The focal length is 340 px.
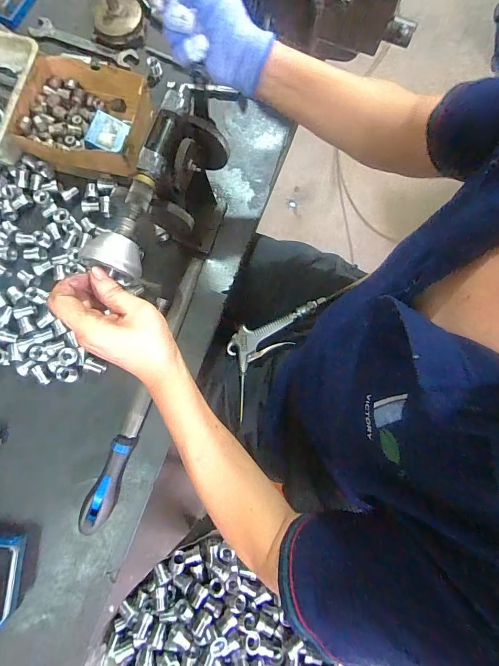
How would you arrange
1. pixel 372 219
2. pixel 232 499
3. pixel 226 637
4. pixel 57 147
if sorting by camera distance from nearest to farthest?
pixel 232 499
pixel 226 637
pixel 57 147
pixel 372 219

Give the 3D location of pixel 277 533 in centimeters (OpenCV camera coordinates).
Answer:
(2.5, 17.5, 29.9)

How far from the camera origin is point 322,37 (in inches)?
20.38

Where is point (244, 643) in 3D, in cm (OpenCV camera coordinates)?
(-0.6, 36.9, 40.7)

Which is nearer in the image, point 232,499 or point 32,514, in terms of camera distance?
point 232,499

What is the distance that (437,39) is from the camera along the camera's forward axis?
1.31 metres

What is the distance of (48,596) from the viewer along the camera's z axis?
40.4 centimetres

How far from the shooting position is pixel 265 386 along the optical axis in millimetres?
560

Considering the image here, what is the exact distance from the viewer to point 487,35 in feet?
4.29

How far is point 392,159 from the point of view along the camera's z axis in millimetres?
394

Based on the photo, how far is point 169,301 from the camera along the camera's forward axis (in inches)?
17.74

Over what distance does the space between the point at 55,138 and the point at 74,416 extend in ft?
1.27

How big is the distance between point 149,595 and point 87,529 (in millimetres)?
127

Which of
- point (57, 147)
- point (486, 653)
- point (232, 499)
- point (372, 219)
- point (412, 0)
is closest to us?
point (486, 653)

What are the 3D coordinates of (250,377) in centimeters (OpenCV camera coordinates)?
(0.1, 7.4, 56.7)

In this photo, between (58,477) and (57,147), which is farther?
(57,147)

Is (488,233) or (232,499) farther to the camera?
(232,499)

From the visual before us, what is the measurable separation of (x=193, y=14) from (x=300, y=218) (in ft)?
2.84

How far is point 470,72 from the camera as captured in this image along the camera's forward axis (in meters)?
1.30

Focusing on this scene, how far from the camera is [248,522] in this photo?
11.73 inches

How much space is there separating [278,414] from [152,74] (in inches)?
22.16

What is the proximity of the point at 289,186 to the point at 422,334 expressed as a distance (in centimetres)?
108.3

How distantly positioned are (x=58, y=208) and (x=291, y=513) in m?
0.48
